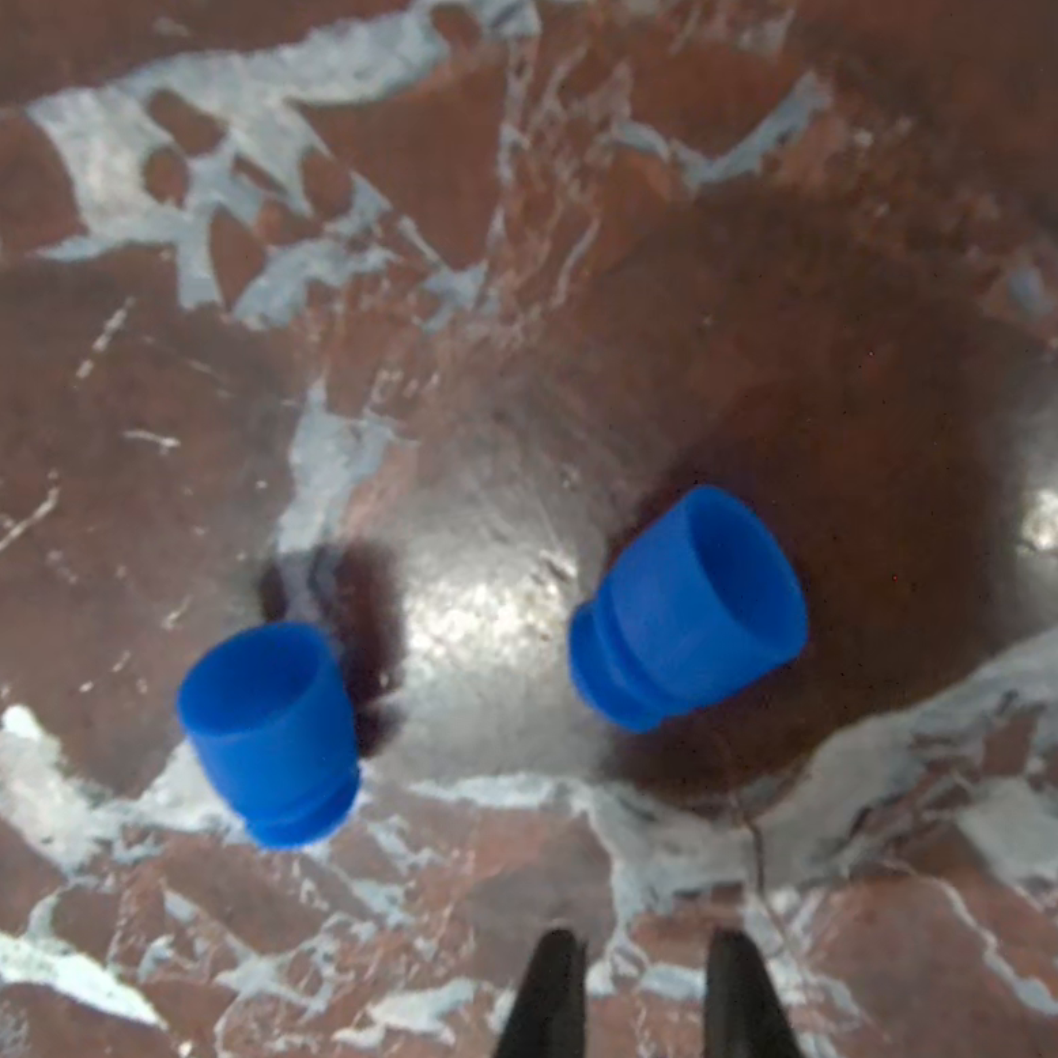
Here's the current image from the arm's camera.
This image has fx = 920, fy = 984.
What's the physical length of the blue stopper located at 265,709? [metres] Looks like 0.022 m.
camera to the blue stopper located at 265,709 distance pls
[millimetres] Depth: 90 mm.
